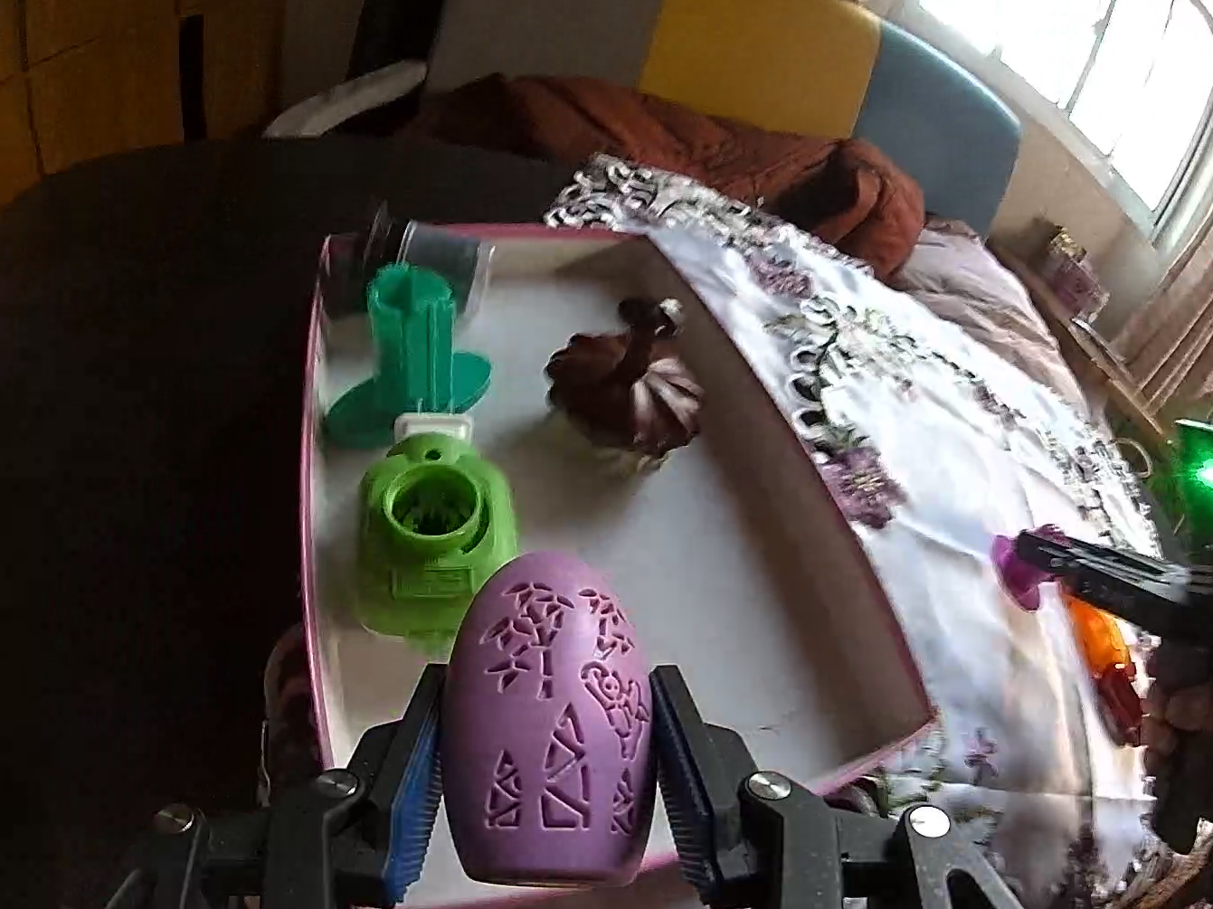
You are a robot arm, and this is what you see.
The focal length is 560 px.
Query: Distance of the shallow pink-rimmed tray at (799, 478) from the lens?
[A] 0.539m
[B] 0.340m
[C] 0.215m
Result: C
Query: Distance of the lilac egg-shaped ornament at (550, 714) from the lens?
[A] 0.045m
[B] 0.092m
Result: B
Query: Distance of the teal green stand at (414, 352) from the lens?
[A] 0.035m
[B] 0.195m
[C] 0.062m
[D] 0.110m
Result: B
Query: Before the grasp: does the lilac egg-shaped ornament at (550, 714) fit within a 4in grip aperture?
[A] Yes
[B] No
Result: A
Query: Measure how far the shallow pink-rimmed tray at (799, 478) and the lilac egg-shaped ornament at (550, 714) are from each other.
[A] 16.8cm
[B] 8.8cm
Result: A
